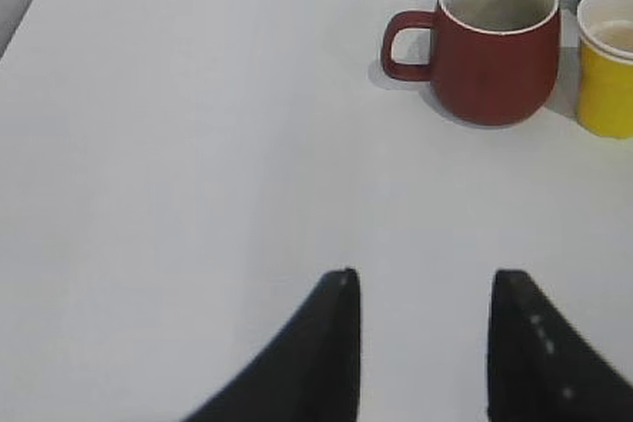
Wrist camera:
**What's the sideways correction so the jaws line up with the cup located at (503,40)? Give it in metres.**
0.054 m right

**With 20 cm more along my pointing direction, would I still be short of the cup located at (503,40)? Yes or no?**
yes

